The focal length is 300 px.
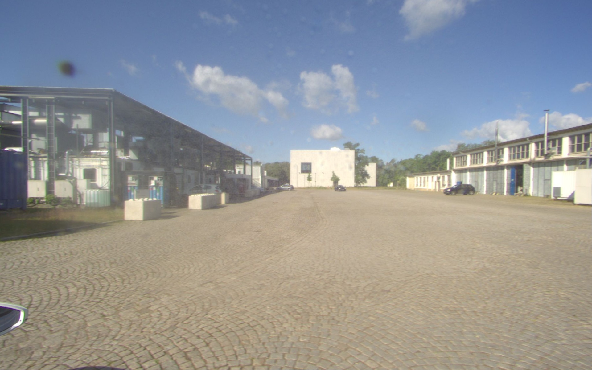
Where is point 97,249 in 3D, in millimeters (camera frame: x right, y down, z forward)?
(-4757, 1346, 7248)

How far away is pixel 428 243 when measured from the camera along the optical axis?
784 cm

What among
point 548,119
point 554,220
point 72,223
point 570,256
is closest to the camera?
point 570,256

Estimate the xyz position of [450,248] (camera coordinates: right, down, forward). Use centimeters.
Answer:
(367, 133, 719)

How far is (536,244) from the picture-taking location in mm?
7809

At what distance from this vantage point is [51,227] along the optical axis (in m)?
9.84

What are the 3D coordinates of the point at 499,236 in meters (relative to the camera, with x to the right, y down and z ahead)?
(5.98, 1.31, 8.90)

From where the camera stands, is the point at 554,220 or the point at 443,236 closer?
the point at 443,236

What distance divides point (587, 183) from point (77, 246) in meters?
31.4

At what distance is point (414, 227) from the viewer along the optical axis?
1105 cm

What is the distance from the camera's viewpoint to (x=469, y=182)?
53.4m

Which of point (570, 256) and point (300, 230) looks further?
point (300, 230)

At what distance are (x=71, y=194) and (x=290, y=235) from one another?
16.2 meters

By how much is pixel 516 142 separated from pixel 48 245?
1960 inches

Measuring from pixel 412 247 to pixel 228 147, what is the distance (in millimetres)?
40496

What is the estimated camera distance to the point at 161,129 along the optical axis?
102 feet

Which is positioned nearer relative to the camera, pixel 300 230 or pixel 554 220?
pixel 300 230

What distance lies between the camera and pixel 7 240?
26.7 ft

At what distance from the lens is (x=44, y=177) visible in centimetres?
1895

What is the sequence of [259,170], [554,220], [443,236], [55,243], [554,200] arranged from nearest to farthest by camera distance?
[55,243] → [443,236] → [554,220] → [554,200] → [259,170]

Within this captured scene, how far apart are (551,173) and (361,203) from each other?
2588 centimetres

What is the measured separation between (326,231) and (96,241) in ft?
22.6

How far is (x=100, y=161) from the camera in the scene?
742 inches
